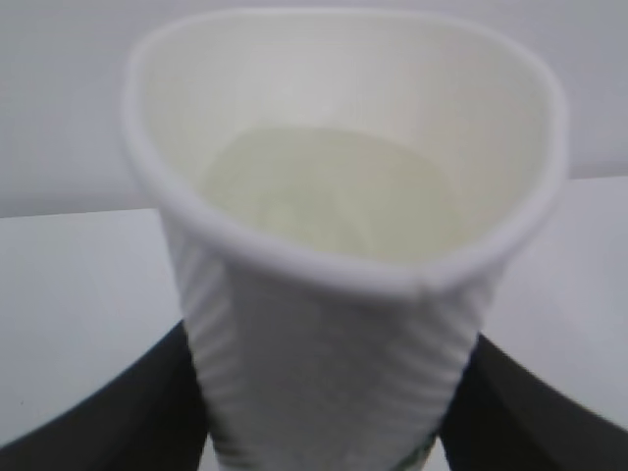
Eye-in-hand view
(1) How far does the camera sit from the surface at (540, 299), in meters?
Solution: 0.258
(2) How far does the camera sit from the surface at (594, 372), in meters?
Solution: 0.221
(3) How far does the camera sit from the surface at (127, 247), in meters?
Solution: 0.294
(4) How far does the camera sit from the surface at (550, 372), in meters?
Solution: 0.221
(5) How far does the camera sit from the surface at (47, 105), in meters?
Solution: 0.293
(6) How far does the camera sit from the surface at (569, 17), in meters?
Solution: 0.298
